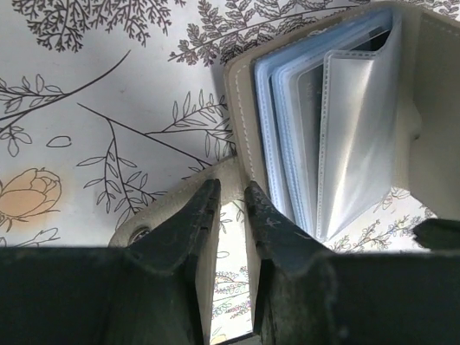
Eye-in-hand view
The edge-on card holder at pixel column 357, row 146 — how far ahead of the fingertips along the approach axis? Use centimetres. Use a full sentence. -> Only counting the approach direction, the edge-on card holder at pixel column 357, row 146 is forward of the fingertip plane by 1.8 cm.
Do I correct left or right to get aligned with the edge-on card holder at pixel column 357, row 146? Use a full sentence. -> To grasp the edge-on card holder at pixel column 357, row 146, the jaws have to slide right.
